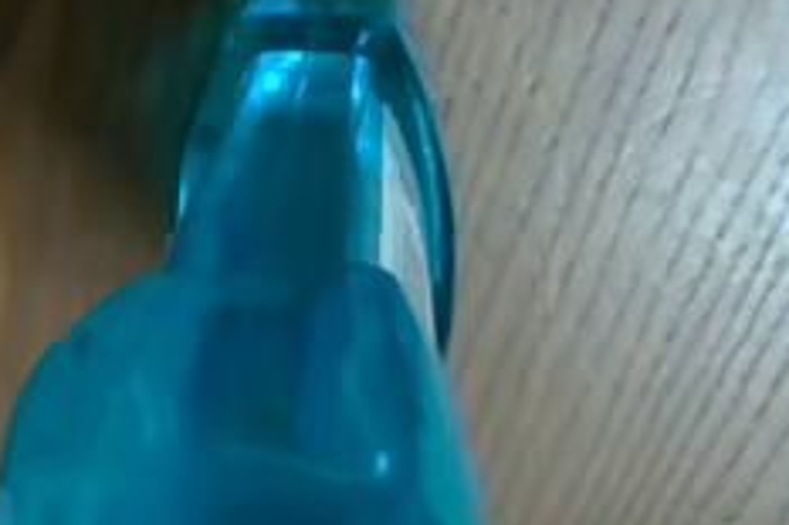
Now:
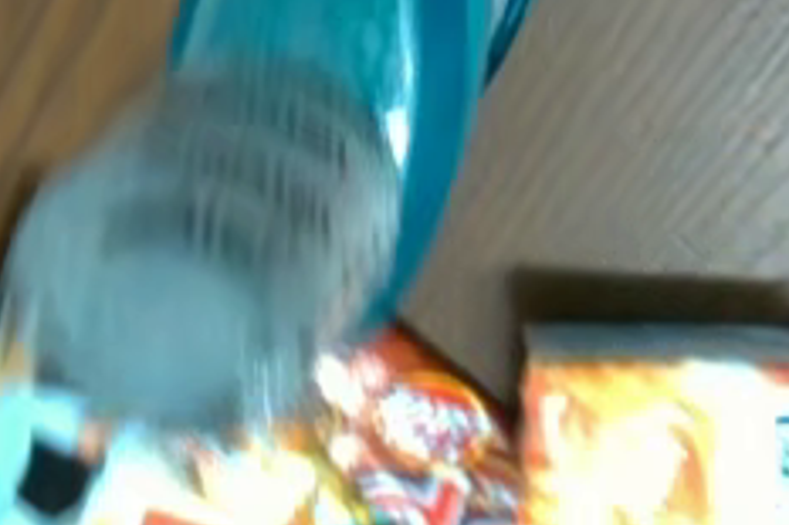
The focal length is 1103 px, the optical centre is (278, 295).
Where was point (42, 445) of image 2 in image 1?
out of view
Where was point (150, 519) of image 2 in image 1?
out of view
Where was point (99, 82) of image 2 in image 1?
out of view
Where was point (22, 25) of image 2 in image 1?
out of view
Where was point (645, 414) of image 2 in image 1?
out of view
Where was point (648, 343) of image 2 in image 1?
out of view
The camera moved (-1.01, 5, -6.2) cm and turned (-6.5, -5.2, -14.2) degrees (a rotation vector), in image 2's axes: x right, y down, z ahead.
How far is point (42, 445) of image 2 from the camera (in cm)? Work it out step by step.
Same point in image 1: out of view, so can't triangulate
Depth ≈ 29.4 cm
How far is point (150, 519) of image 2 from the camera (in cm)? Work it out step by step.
Same point in image 1: out of view, so can't triangulate
Depth ≈ 29.8 cm
